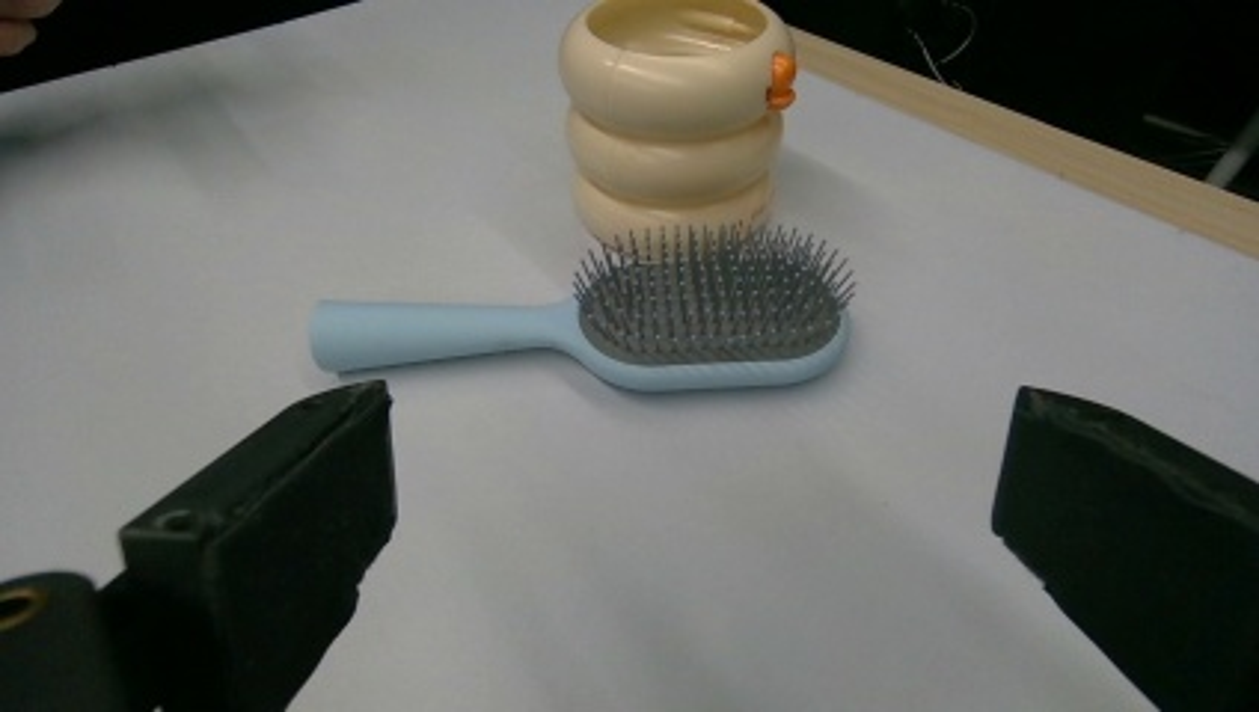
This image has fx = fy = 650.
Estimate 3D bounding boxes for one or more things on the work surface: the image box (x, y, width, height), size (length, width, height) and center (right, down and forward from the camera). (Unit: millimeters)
- light blue hairbrush: [309, 228, 546, 164], [235, 97, 25], [-13, -22, 282] mm

